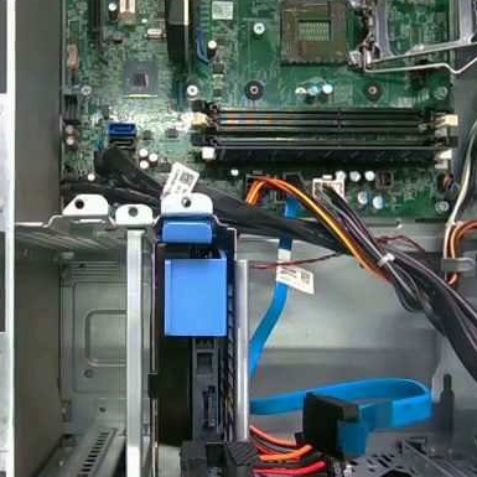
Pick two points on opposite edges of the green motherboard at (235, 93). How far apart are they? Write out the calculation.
True size ≈ 24.5 cm
Endpoints: (63, 92), (450, 96)
Size in the image = √((450 - 63)² + (96 - 92)²) = 387 px
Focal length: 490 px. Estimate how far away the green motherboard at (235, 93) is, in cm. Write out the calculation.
Depth = focal length × true size / size in the image = 490 × 24.5 / 387 = 31.0 cm
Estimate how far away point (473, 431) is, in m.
0.29
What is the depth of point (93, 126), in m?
0.31
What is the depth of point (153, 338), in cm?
17.2
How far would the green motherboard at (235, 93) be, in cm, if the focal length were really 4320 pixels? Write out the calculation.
Depth = focal length × true size / size in the image = 4320 × 24.5 / 387 = 273.5 cm
